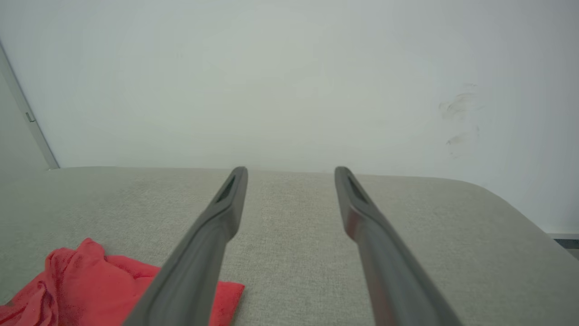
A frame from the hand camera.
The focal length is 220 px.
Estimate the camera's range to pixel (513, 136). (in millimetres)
565 mm or so.
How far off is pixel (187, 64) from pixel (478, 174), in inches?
Just about 35.1 in.
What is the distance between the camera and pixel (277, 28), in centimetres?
54.5 cm.
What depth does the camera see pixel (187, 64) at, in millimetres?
Approximately 618 mm.
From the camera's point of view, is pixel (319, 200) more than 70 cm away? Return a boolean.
False
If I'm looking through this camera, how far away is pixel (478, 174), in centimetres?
61.9 cm.
